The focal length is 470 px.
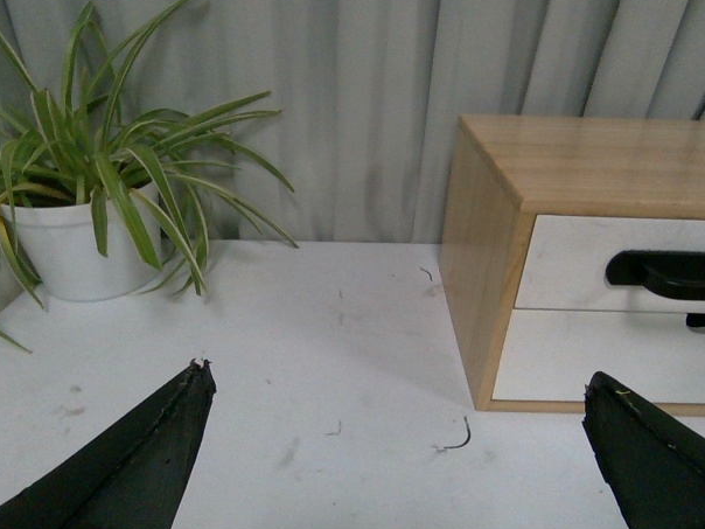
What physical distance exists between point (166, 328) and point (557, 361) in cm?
40.1

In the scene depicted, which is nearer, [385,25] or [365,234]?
[385,25]

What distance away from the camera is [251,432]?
400 millimetres

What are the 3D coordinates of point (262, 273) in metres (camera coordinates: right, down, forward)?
(-0.121, 0.013, 0.622)

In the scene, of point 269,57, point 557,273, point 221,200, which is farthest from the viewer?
point 221,200

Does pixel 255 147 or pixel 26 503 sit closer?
pixel 26 503

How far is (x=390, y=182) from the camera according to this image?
25.78 inches

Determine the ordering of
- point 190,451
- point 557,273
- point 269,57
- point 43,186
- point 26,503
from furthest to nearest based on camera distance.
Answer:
point 269,57
point 43,186
point 557,273
point 190,451
point 26,503

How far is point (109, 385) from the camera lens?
0.440 m

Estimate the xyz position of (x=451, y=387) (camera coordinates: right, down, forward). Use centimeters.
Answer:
(9.6, 12.0, 45.3)

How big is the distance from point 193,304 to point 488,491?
0.382 metres

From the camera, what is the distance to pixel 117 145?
558mm

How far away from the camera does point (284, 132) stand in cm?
61.8

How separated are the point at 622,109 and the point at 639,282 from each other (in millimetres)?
329

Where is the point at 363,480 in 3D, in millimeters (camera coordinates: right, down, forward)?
(9, 169, 362)

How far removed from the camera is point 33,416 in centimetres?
40.5

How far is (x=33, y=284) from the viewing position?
562mm

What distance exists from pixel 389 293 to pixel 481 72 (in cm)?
29.1

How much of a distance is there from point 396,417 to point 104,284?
0.372 metres

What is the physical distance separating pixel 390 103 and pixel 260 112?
0.165 m

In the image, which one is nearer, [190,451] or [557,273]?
[190,451]

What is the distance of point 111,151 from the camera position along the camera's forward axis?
0.551 meters

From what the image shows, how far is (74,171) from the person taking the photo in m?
0.514
